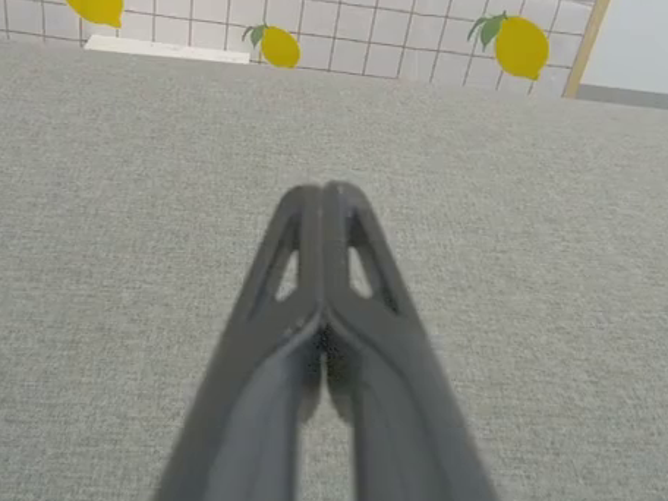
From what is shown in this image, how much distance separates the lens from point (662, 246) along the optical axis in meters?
0.35

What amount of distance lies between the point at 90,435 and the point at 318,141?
0.666ft

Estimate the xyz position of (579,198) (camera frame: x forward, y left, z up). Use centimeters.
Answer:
(37.2, -12.6, 2.8)

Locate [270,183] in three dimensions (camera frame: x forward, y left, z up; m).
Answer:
(0.339, 0.031, 0.033)

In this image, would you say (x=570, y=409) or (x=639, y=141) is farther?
(x=639, y=141)

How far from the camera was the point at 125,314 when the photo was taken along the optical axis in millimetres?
264

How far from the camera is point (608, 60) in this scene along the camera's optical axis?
46.89 inches

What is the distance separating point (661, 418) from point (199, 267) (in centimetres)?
18.0

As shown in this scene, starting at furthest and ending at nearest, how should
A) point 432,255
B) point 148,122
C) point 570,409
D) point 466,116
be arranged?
point 466,116, point 148,122, point 432,255, point 570,409

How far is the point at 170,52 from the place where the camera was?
93.4 centimetres

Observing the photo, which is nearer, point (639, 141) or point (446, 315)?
point (446, 315)

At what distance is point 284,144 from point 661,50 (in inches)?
40.92

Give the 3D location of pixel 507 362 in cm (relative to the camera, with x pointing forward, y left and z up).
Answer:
(27.6, -6.4, -4.1)

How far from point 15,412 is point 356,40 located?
814mm

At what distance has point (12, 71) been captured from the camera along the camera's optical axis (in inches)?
15.89

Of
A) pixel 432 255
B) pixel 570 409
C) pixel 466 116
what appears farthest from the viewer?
pixel 466 116

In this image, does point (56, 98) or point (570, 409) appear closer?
point (570, 409)

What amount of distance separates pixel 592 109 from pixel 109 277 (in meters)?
0.35

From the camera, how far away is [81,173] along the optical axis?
325mm

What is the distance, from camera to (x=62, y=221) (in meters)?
0.30

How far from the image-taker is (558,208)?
14.24 inches

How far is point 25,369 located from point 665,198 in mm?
325

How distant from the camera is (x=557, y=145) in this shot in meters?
0.42
